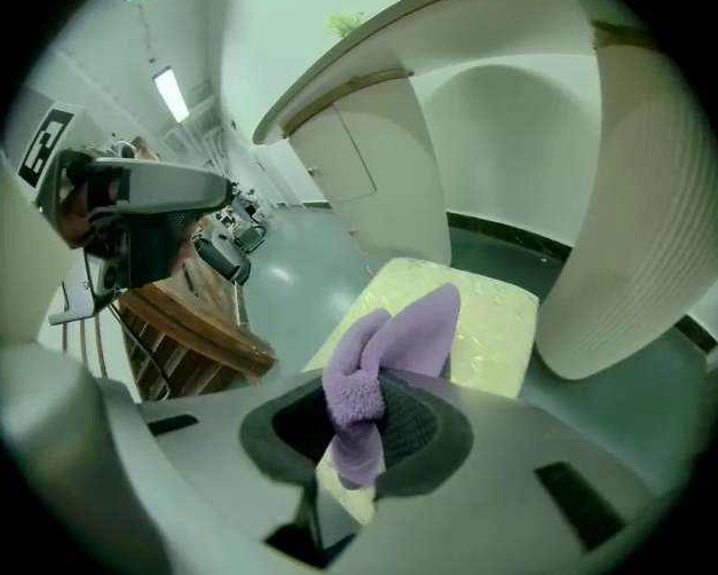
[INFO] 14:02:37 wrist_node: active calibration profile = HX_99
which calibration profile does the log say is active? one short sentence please the active calibration profile is HX_99.
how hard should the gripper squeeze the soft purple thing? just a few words gently, it's soft and squishy
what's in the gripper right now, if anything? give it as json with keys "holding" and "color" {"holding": "soft fabric item", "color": "purple"}
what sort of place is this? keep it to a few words an indoor room, maybe a lab or office
Quick one: depth of pixel [265, 225]? Use feet. No need to be exact. Just the number. 9
Please determine how far apart pixel [241, 160] and the spot seen at [492, 318] are. Use feet. No need to be exact. Just the number. 15
